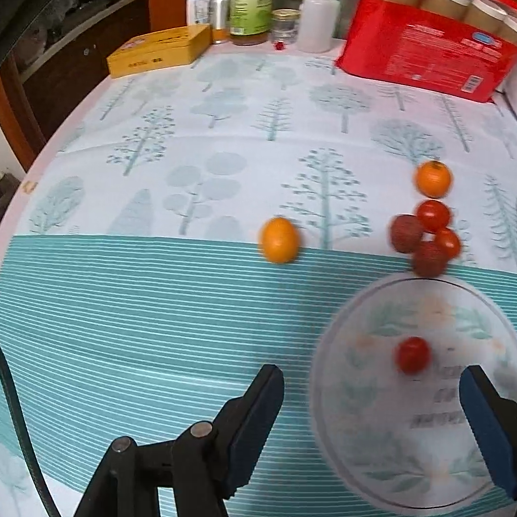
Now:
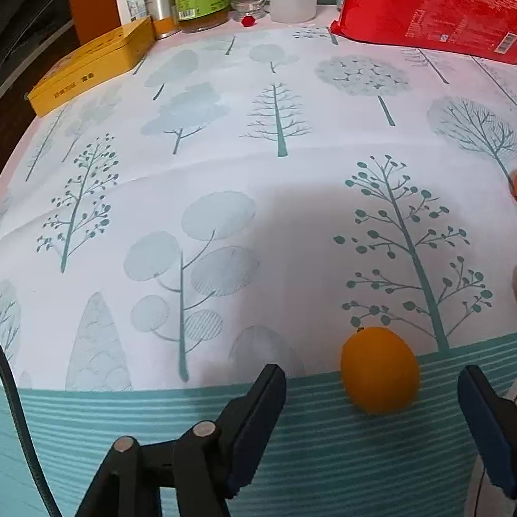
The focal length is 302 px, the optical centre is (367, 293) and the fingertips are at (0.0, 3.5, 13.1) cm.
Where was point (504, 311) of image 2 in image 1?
[377, 241]
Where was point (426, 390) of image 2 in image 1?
[306, 266]
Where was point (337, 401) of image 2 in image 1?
[255, 257]
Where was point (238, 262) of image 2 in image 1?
[229, 187]
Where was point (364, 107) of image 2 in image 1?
[331, 119]
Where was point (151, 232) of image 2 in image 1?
[186, 165]
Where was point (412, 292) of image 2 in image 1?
[317, 217]
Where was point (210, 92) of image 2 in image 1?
[239, 94]
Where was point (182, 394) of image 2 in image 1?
[177, 240]
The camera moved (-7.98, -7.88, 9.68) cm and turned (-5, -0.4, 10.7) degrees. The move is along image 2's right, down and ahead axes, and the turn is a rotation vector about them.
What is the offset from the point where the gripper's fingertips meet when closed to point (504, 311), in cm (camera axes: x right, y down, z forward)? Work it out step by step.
Match in image 1: (377, 241)
Lens distortion: too large to triangulate
Depth by eye ≈ 16.0 cm
Right of the camera ≈ 7.8 cm
Down from the camera ≈ 1.0 cm
From the fingertips = (right, down, depth) - fingertips = (7.8, 1.0, 16.0) - (0.0, 3.5, 13.1) = (7.8, -2.5, 2.9) cm
If I closed now, would that point be between the fingertips? no
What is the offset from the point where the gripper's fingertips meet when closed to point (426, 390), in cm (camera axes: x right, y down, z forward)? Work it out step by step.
Match in image 1: (306, 266)
Lens distortion: small
Without the rotation = (306, 266) rotated by (5, 0.4, -10.7) degrees = (301, 251)
Disparity in y = 251 - 390 = -139 px
Pixels from centre = 251 - 293 = -42 px
Depth = (focal length * move down - pixels from centre * move ahead) / disparity = (302 * (-7.88) - (-42) * 9.68) / (-139) = (-2379.76 - (-406.56)) / (-139) = -1973.2 / (-139) = 14.2 cm
Right of the camera ≈ 2.9 cm
Down from the camera ≈ 4.8 cm
From the fingertips = (right, down, depth) - fingertips = (2.9, 4.8, 14.2) - (0.0, 3.5, 13.1) = (2.9, 1.3, 1.1) cm
If I closed now, would that point be between the fingertips? maybe
